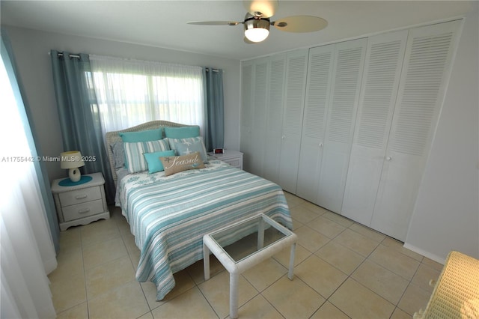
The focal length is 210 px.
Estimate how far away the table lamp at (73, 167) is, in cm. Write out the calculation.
Opposite edges: (73, 150), (73, 182)
Physical size ≈ 35.0 cm
Apparent size = 182 - 150 = 32 px
Distance from the camera = focal length × physical size / apparent size = 210 × 35.0 / 32 = 229.7 cm
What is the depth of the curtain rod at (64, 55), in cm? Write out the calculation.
Opposite edges: (48, 53), (81, 55)
Physical size ≈ 38.2 cm
Apparent size = √((81 - 48)² + (55 - 53)²) = 33 px
Distance from the camera = focal length × physical size / apparent size = 210 × 38.2 / 33 = 243.1 cm
